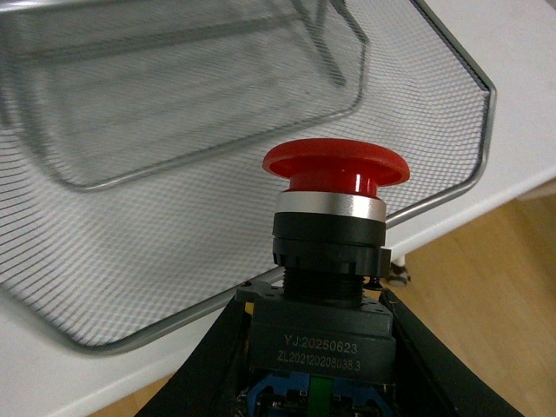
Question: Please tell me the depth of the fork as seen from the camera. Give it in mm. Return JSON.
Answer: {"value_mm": null}

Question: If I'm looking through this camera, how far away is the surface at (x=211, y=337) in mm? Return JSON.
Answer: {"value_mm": 75}

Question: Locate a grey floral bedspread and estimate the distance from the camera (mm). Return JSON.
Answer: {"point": null, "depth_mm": null}

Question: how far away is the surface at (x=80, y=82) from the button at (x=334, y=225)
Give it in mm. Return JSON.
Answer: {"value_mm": 299}

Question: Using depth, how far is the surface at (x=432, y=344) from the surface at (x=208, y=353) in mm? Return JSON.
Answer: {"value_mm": 48}

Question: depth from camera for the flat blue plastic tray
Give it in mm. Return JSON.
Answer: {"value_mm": null}

